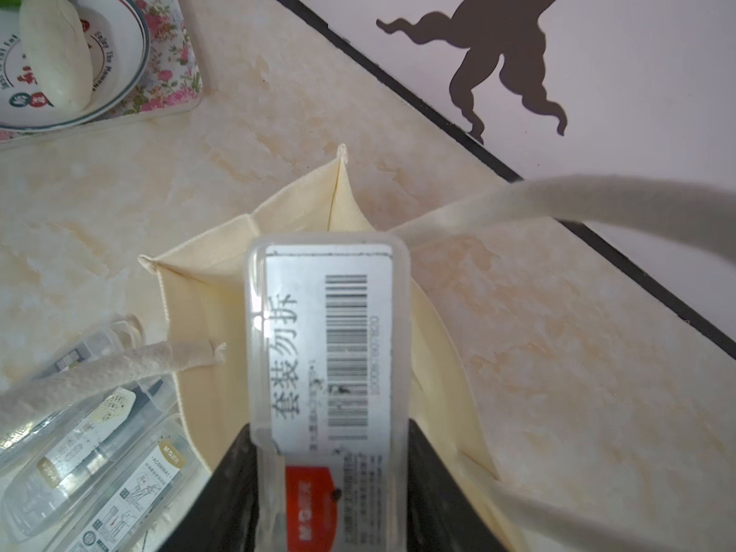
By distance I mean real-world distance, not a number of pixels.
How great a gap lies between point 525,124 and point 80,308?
19.49 inches

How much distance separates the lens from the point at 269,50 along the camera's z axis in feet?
1.186

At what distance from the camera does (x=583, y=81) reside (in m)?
0.330

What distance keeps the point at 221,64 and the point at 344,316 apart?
0.394m

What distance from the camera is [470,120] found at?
16.05 inches

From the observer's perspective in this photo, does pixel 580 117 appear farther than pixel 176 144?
Yes

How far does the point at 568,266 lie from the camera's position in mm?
377

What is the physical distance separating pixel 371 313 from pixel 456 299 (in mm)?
268

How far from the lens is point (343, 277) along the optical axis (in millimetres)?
79

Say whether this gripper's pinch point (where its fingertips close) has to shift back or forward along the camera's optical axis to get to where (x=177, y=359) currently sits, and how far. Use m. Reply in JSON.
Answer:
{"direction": "forward", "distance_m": 0.037}

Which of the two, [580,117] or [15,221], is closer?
[15,221]

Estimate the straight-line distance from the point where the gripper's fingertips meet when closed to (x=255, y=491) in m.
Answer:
0.025

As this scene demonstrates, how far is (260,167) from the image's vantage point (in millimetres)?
319

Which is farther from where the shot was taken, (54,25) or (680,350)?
(680,350)

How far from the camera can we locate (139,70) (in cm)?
28.4

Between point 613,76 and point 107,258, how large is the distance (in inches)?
19.74

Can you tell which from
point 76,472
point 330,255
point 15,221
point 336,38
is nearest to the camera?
point 330,255

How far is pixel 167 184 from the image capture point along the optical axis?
289mm

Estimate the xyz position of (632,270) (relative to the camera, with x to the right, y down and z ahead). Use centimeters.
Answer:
(31.4, -0.7, 41.4)

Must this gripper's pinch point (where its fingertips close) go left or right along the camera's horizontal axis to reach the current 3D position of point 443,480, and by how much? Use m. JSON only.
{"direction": "right", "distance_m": 0.029}

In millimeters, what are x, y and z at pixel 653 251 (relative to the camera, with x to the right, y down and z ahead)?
(333, -28, 409)

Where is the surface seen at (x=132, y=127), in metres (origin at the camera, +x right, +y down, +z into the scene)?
(-0.250, -0.147, 0.295)

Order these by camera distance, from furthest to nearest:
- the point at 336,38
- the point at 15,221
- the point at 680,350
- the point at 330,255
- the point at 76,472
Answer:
the point at 336,38
the point at 680,350
the point at 15,221
the point at 76,472
the point at 330,255

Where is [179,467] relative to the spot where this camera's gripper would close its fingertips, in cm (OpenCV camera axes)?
(-13.3, 8.8, 12.8)

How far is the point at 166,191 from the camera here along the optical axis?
0.943 feet

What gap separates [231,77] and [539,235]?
39.7 centimetres

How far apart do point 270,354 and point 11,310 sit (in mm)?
318
